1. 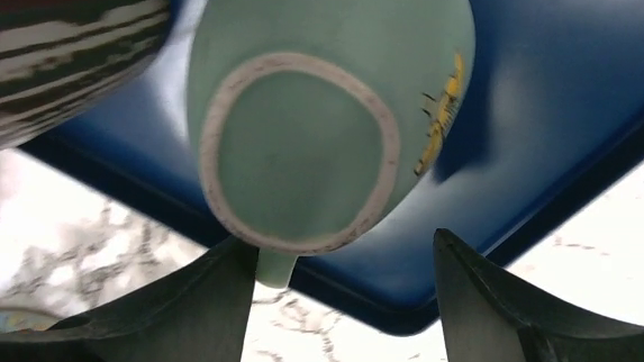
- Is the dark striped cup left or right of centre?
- left
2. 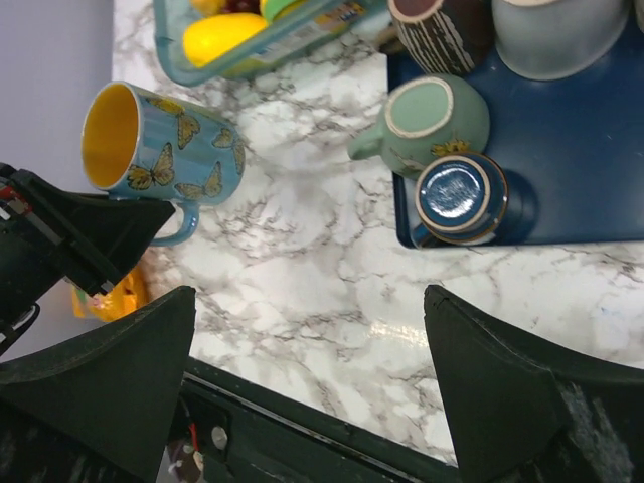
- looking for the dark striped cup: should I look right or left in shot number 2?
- right
